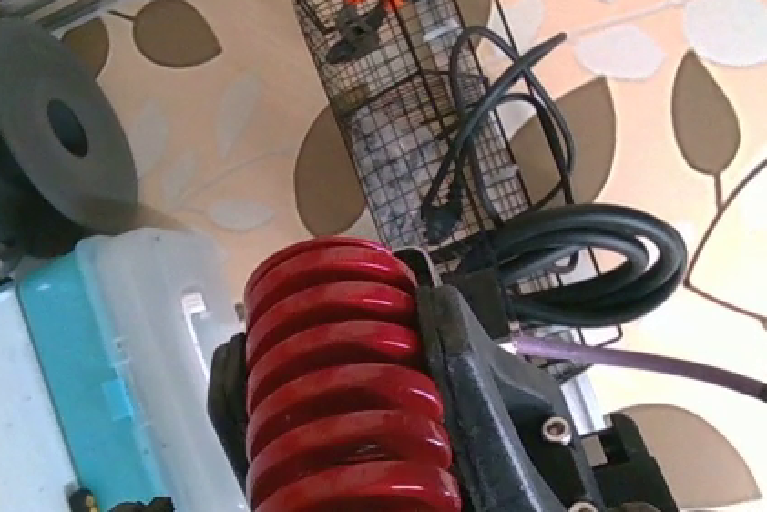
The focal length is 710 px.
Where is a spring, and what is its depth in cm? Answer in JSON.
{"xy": [350, 432], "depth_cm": 9.6}
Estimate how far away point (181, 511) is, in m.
0.568
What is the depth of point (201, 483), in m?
0.568
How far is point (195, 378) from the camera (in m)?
0.586
